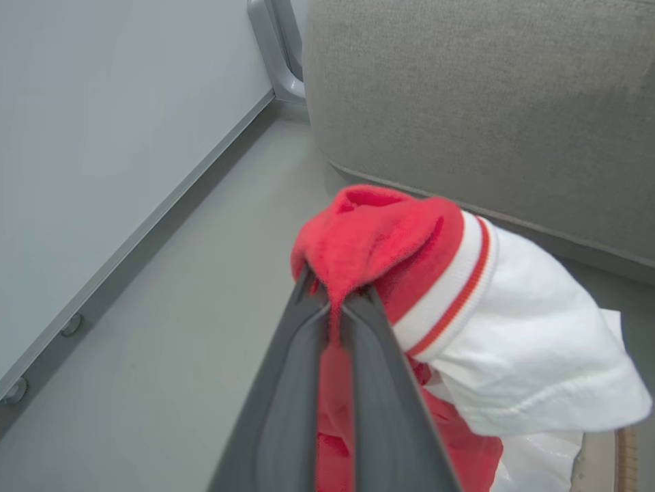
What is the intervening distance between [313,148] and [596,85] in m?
0.484

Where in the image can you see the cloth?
(379,240)

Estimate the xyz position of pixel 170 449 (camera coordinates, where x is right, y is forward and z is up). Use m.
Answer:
(-0.194, 0.406, -0.252)

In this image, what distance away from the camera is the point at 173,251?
57.3 cm

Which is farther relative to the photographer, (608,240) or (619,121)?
(608,240)

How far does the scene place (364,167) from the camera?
1.413ft

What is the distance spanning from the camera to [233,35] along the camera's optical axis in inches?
21.24

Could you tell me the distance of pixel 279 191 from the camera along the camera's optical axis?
609 mm

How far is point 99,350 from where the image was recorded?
0.493 m

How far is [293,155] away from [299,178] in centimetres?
6.6

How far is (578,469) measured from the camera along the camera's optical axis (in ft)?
0.866

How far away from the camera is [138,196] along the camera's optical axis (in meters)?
0.490

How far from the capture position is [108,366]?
477 millimetres

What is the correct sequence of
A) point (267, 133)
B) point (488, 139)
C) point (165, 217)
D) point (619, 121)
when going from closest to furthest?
point (619, 121), point (488, 139), point (165, 217), point (267, 133)

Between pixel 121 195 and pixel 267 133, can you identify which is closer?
pixel 121 195

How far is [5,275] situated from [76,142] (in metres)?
0.176

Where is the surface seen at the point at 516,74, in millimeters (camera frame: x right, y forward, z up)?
(154, 262, 139)

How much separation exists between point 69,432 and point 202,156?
45.0 centimetres
